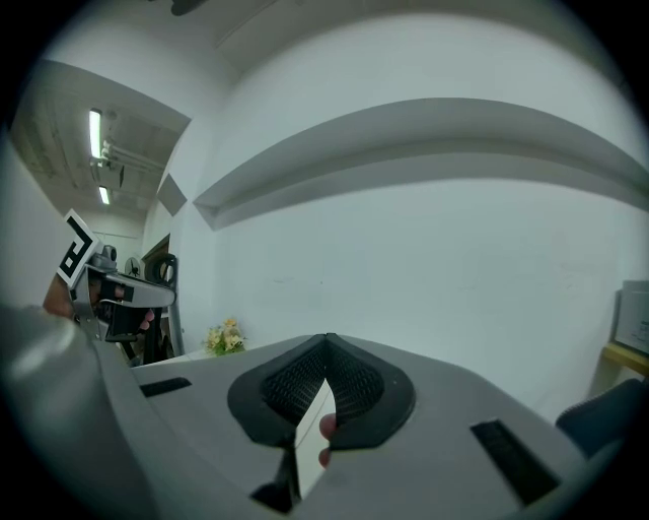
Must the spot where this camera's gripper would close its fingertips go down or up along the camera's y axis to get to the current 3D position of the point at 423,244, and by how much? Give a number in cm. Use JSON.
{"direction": "up", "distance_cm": 9.3}

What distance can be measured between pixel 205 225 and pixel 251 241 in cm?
43.2

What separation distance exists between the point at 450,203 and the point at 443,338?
1.174 feet

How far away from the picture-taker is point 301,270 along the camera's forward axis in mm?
513

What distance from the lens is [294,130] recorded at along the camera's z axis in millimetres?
372

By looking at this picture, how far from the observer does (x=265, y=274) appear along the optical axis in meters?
0.587

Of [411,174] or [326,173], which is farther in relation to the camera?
[326,173]

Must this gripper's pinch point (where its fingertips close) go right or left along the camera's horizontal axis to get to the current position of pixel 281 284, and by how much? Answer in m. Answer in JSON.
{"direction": "left", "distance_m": 0.156}

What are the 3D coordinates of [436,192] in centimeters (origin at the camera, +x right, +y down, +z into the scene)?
(30.5, -18.5, 34.9)

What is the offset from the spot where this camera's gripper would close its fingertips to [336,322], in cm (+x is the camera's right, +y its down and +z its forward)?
(3.8, 13.8, 33.9)

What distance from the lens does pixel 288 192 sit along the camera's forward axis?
0.568 meters

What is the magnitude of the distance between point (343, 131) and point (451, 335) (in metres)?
0.633

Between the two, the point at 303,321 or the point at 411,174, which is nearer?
the point at 411,174

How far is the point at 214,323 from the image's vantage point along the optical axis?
2.464ft

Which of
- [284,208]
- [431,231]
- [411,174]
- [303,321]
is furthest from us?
[284,208]

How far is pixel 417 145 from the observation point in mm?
373

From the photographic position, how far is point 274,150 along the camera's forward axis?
43.2 cm

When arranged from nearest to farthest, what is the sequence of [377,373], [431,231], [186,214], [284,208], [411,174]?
[377,373], [431,231], [411,174], [284,208], [186,214]

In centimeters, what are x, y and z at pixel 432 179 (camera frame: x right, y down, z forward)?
(30.3, -22.8, 35.4)

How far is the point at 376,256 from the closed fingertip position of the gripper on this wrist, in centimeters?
34.4

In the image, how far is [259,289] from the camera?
59.6 centimetres

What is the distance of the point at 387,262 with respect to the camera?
39.7 centimetres

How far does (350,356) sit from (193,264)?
982mm

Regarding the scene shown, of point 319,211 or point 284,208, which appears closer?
point 319,211

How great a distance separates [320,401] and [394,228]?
566 millimetres

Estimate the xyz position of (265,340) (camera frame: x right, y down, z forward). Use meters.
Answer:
(-0.250, 0.334, 0.564)

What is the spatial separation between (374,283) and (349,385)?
35.1 cm
